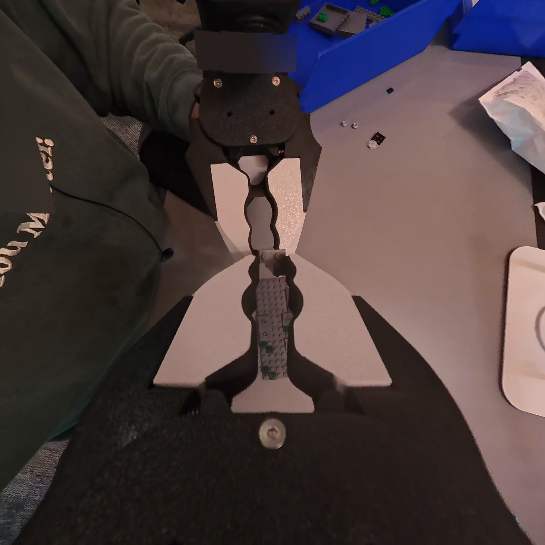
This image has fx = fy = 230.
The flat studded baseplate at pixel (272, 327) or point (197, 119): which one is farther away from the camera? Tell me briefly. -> Looks like the flat studded baseplate at pixel (272, 327).
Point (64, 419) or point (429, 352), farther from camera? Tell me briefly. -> Probably point (429, 352).
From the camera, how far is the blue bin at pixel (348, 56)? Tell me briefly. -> Approximately 29.6 cm.
